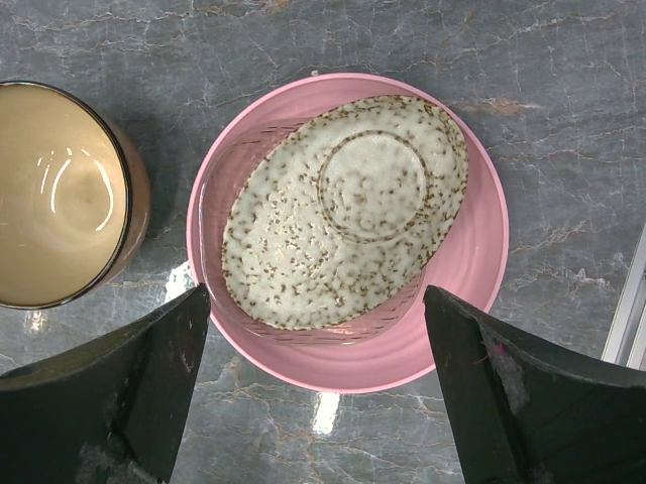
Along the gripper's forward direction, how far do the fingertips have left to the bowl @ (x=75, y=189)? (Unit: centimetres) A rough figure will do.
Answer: 13 cm
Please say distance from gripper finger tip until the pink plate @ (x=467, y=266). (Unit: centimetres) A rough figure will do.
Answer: 15 cm
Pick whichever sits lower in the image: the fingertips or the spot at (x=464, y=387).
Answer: The spot at (x=464, y=387)
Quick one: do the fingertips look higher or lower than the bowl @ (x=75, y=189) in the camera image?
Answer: Lower
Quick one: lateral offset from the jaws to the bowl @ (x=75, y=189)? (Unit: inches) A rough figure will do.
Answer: Left 7 in
